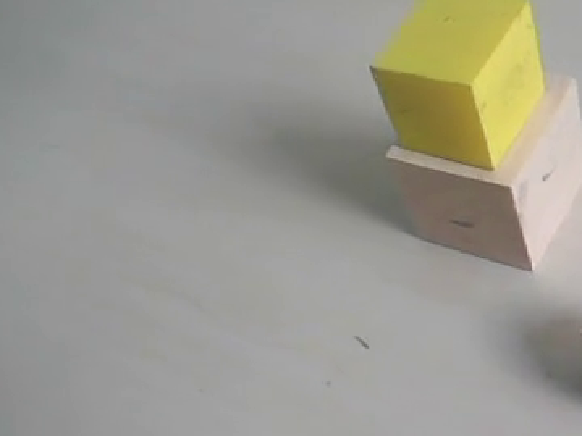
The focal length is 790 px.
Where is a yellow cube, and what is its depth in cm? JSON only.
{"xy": [459, 76], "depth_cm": 37.5}
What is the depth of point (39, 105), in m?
0.730
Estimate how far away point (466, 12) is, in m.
0.398
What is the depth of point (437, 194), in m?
0.456
